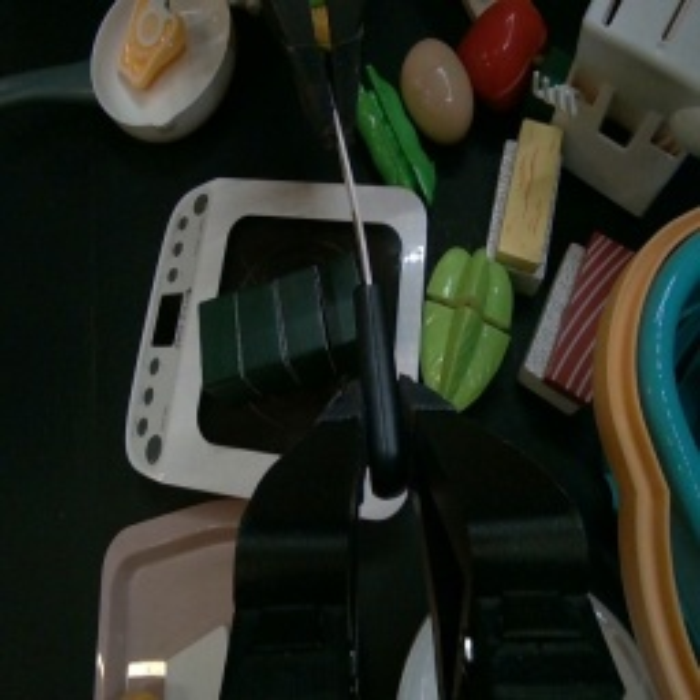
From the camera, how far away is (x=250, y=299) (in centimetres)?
22.0

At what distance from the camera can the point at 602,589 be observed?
0.232m

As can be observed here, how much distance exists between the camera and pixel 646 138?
0.239 meters

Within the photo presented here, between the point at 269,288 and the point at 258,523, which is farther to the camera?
the point at 269,288

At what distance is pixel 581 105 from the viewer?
9.96 inches

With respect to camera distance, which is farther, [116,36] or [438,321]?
[116,36]

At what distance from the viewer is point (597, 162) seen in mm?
271

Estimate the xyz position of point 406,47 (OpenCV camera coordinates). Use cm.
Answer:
(4.4, -18.2, 34.6)

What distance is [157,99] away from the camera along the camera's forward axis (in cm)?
33.8

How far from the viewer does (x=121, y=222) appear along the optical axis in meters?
0.327

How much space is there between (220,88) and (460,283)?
0.215m

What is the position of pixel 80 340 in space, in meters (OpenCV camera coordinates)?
(-0.193, -0.004, 0.303)

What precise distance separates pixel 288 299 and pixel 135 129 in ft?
0.645

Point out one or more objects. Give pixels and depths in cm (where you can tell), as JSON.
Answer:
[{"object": "thin grey blade", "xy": [345, 151]}, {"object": "dark green sushi roll", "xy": [274, 334], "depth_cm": 21.5}, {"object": "white induction cooktop", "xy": [192, 274], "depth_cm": 26.4}, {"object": "green toy vegetable", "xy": [466, 315], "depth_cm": 24.5}]

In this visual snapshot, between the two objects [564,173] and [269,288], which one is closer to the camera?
[269,288]

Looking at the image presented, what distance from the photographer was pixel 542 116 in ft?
0.922

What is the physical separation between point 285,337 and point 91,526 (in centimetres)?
16.6

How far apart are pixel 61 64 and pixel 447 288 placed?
0.377 meters
